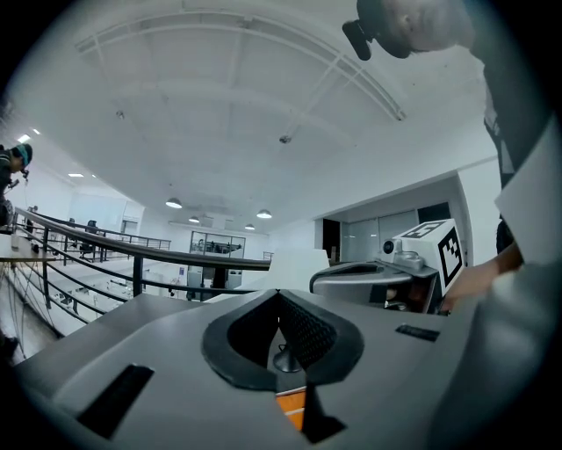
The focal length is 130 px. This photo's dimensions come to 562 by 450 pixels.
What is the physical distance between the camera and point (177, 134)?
2.457 metres

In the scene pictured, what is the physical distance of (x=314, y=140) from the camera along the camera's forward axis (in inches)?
108.71

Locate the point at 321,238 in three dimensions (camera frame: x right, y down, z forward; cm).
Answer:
(145.8, 42.3, 437.7)

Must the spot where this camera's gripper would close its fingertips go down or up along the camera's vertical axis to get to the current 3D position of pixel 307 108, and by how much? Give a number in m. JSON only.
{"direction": "up", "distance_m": 2.284}

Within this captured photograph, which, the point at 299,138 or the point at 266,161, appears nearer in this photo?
the point at 299,138

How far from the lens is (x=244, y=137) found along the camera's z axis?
2814mm

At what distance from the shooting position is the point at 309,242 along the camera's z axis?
14.580 feet

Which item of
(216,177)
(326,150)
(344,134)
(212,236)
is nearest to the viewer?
(344,134)

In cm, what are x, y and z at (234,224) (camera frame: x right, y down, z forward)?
(-225.3, -8.5, 659.3)

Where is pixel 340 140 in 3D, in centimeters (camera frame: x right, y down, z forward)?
(140.9, -198.2, 258.0)

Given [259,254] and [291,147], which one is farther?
[259,254]

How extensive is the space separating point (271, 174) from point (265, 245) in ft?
13.029

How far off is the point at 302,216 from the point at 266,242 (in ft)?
10.740

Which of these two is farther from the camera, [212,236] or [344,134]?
[212,236]

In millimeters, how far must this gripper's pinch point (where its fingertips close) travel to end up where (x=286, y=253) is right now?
230

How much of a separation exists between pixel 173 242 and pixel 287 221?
18.239 ft

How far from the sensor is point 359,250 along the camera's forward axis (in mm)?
4280

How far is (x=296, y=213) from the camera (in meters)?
4.782

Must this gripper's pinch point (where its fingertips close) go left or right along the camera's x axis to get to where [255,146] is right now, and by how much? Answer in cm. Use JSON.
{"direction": "left", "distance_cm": 60.0}

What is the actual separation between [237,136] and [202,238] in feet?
16.707

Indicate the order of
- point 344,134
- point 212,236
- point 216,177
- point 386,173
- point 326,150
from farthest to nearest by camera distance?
point 212,236, point 216,177, point 326,150, point 344,134, point 386,173

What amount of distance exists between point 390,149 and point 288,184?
10.987 feet

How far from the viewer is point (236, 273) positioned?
852.7 cm

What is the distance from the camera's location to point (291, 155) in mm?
3338

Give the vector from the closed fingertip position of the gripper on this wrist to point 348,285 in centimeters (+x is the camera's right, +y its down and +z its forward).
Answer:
(5.8, 0.3, 0.2)

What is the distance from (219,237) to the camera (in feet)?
20.741

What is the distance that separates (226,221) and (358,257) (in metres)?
6.083
